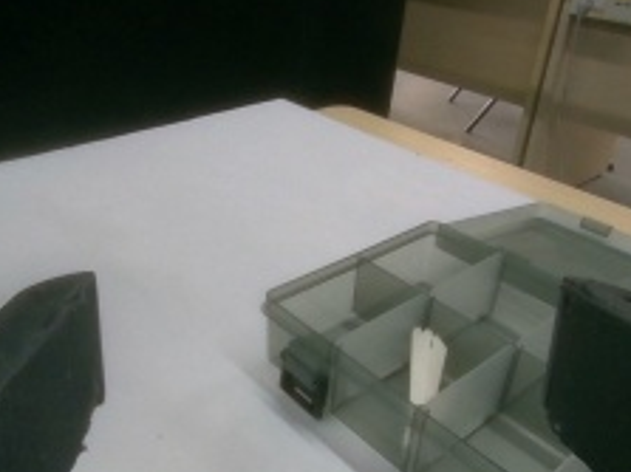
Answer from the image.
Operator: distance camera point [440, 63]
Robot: 6.5 feet
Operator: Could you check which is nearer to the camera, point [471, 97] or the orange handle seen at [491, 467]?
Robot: No orange handle in view
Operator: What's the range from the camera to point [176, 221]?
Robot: 1.4 feet
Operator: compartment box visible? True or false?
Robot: True
